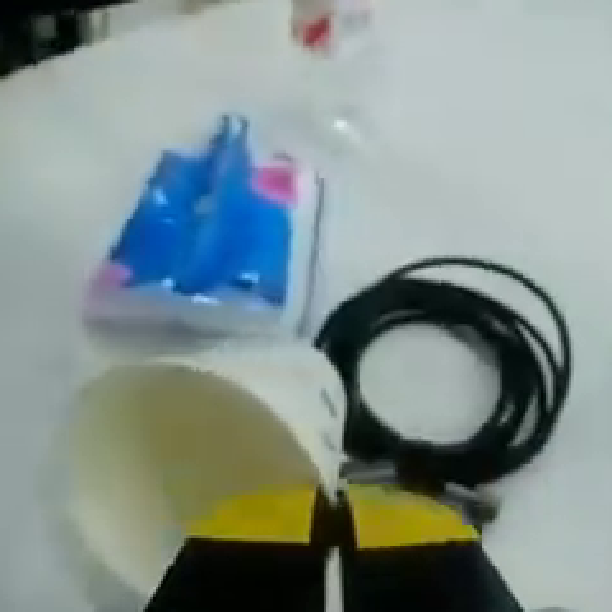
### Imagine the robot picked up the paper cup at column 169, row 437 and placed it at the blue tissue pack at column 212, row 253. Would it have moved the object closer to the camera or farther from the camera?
farther

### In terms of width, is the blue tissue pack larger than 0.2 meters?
no

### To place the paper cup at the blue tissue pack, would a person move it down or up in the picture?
up

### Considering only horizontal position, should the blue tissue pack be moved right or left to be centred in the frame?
right

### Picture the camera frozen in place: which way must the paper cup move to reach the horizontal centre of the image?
right

